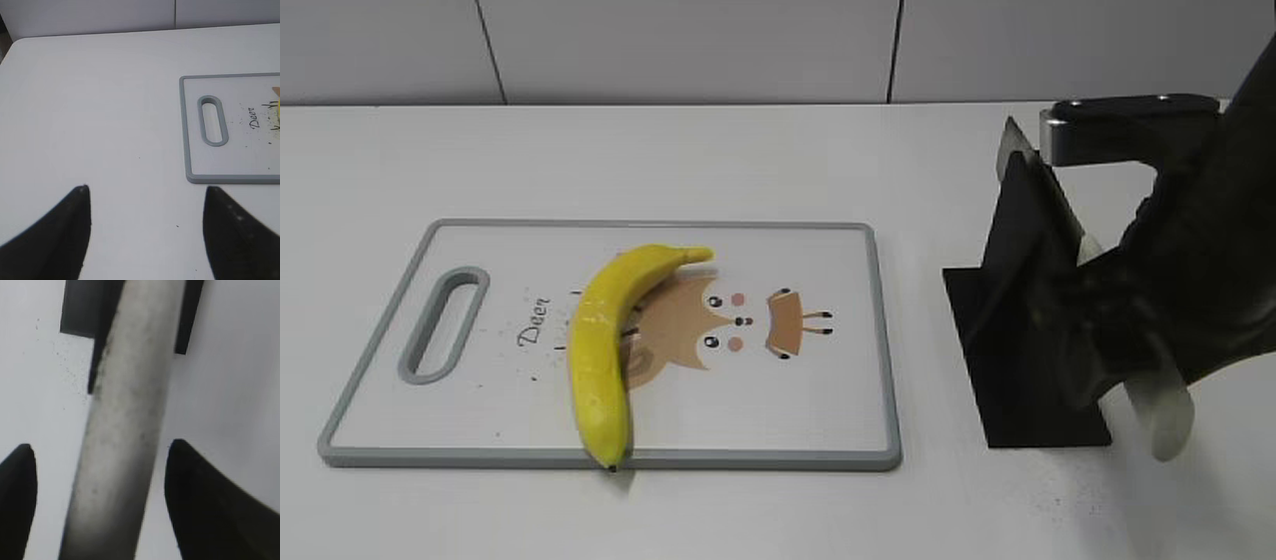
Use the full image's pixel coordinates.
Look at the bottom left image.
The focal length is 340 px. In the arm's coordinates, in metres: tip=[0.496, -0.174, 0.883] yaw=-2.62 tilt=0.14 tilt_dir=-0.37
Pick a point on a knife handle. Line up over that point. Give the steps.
Knife handle: pixel (124, 425)
Spot straight below the gripper: (101, 469)
Offset right in the picture ≈ 0.008 m
Offset up in the picture ≈ 0.034 m
Picture right, in the arm's axes = (cos(yaw), sin(yaw)) = (cos(-2.62), sin(-2.62)) = (-0.867, -0.498)
Picture up, in the arm's axes = (-sin(yaw), cos(yaw)) = (0.498, -0.867)
Move = offset right * picture right + offset up * picture up = 0.008 * (-0.867, -0.498) + 0.034 * (0.498, -0.867) = (0.010, -0.033) m
Target = tip + move = (0.496, -0.174) + (0.010, -0.033) = (0.506, -0.207) m
Distance to move = sqrt(0.010^2 + (-0.033)^2) = 0.034 m
Lined up to begin with (within 0.02 m)? 0.034 >= 0.02, so no
